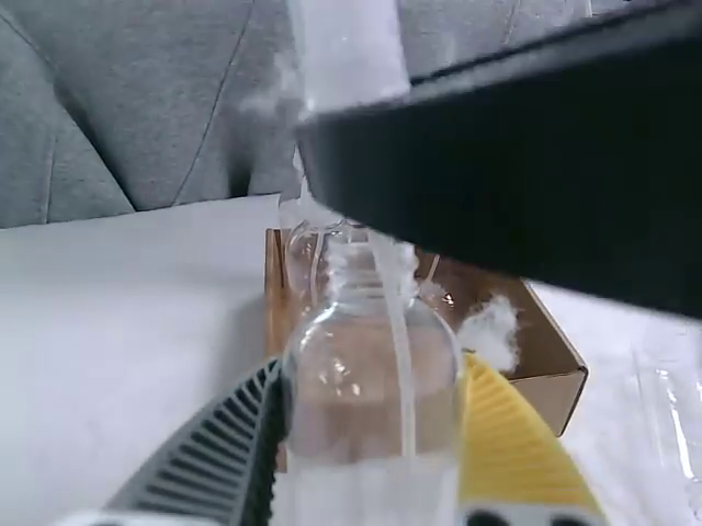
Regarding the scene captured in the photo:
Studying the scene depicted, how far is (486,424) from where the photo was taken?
0.094 meters

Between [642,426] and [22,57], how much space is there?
469 mm

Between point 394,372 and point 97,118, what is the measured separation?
40.4 cm

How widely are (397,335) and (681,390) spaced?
261mm

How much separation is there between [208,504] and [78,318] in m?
0.323

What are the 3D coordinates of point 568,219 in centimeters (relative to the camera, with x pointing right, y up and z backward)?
(2.3, 0.5, -5.3)

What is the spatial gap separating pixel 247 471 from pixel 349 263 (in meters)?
0.042

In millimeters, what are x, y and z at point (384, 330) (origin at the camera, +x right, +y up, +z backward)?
(6, -14, -101)

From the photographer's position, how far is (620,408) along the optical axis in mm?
275

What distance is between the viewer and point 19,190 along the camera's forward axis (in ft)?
1.433

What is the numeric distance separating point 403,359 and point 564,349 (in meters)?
0.189

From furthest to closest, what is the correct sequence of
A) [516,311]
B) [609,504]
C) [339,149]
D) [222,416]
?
[516,311], [609,504], [222,416], [339,149]

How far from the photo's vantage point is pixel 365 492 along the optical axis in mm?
102

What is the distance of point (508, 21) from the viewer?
1.423ft

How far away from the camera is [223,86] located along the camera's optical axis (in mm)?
414

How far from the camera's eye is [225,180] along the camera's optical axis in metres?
0.479

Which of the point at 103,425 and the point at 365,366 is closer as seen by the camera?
the point at 365,366

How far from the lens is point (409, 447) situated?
3.94 inches

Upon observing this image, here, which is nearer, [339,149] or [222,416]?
[339,149]

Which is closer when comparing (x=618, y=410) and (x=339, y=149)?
(x=339, y=149)

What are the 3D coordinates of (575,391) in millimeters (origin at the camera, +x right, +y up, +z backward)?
(111, -63, -248)

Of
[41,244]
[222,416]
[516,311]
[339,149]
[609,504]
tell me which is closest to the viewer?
[339,149]

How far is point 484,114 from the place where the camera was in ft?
0.180
